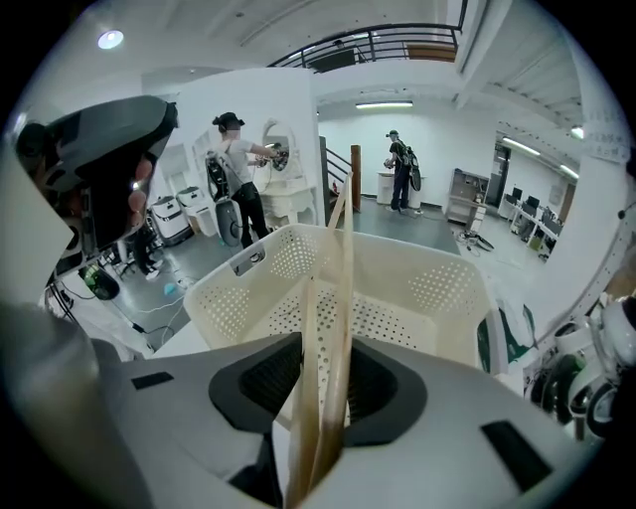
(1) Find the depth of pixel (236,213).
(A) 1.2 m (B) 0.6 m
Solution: A
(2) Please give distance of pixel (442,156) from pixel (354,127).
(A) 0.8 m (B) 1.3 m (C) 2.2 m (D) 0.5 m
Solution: C
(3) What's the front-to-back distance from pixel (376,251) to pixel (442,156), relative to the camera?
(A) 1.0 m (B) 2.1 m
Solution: B
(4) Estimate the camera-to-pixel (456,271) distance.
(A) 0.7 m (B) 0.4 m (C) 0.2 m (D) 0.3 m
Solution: C
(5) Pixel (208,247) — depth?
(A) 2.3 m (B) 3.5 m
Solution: A
